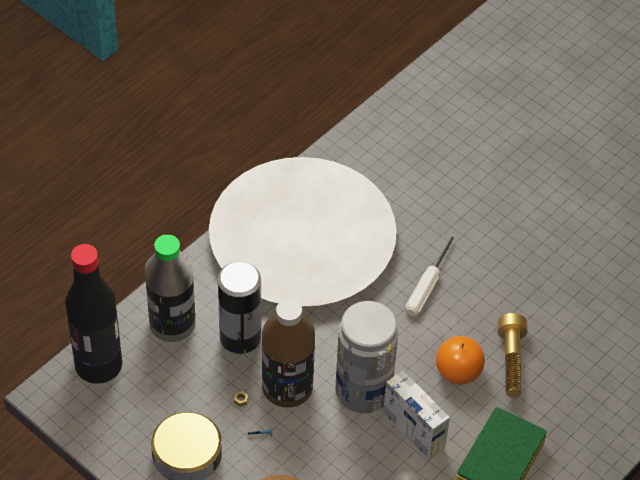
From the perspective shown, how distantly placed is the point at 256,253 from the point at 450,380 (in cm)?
32.2

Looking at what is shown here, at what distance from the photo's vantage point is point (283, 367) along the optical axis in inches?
86.78

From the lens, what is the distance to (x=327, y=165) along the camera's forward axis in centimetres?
248.3

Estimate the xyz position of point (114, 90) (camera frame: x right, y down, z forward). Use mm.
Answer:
(-381, -277, 3399)

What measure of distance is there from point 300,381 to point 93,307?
0.27 meters

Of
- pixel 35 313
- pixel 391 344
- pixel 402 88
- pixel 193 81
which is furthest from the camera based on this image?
pixel 193 81

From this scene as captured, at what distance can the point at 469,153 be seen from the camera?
2.53 meters

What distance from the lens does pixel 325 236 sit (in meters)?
2.43

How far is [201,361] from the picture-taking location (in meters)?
2.31

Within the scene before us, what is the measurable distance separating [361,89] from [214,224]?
105.5 centimetres

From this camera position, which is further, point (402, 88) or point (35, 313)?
point (35, 313)

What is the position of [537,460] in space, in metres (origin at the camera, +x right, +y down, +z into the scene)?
(0.266, 0.270, 2.240)

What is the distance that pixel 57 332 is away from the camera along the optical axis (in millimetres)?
3071

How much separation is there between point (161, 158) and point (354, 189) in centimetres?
90.4

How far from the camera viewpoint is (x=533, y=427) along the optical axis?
223.3 centimetres

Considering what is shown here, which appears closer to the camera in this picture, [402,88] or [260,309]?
[260,309]

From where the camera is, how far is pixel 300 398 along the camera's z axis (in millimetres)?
2267
